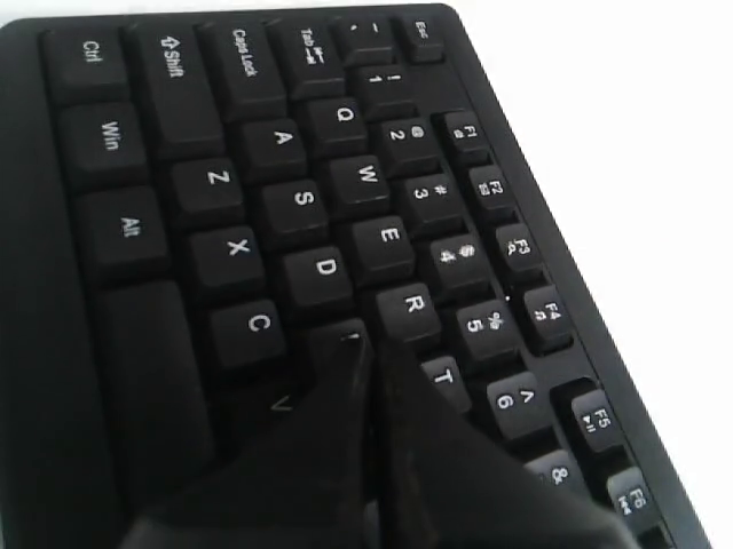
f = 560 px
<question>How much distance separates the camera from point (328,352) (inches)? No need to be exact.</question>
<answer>5</answer>
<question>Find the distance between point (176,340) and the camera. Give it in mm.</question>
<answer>120</answer>
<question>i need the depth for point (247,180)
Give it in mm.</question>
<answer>141</answer>
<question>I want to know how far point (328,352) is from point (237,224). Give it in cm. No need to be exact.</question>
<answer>4</answer>
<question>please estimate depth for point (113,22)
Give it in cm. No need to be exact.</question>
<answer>15</answer>
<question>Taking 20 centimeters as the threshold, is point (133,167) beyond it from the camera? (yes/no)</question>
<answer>no</answer>
